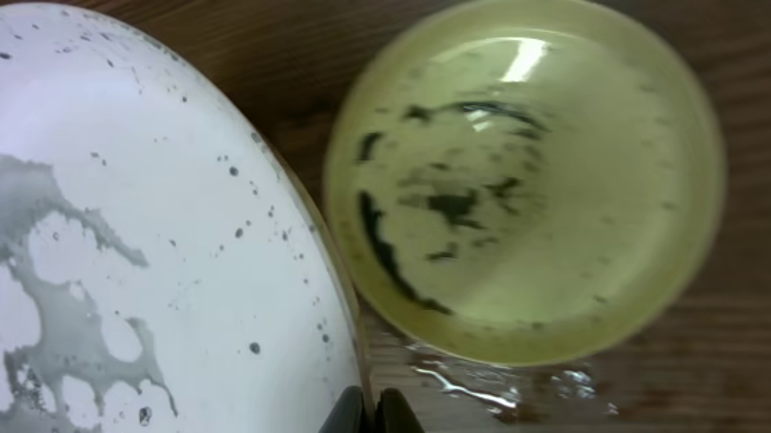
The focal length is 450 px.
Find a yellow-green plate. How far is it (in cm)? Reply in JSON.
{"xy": [528, 180], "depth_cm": 23.0}
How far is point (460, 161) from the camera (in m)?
0.234
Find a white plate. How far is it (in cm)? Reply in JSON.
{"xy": [114, 277], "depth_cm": 12.4}
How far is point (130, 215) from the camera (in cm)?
11.9
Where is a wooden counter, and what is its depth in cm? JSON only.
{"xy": [749, 414], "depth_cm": 23.9}
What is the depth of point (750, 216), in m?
0.212
